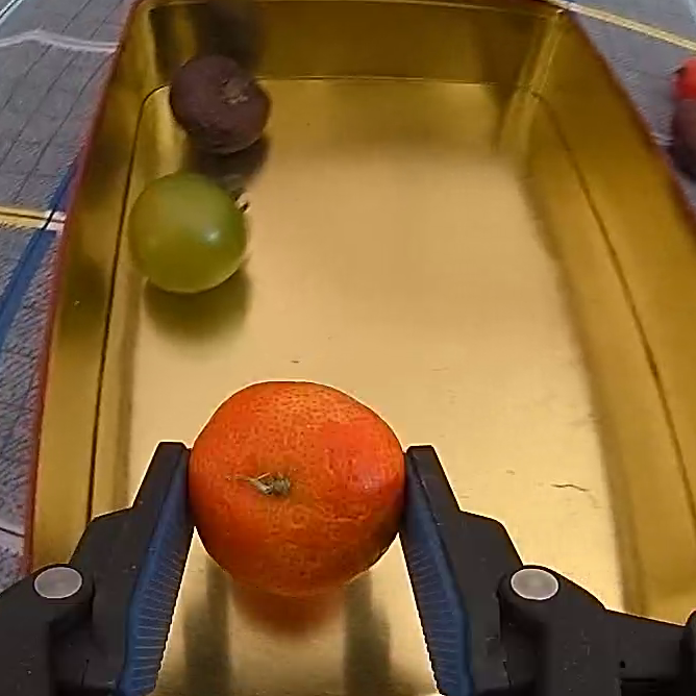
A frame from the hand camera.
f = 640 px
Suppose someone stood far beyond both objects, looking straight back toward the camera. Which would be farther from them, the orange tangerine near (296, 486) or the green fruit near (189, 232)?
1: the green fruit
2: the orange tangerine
2
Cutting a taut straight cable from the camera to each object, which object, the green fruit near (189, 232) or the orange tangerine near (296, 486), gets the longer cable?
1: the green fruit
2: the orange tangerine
1
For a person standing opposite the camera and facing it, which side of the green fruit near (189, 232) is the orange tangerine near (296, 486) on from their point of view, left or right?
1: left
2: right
1
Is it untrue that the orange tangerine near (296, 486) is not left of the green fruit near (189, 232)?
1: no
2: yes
1
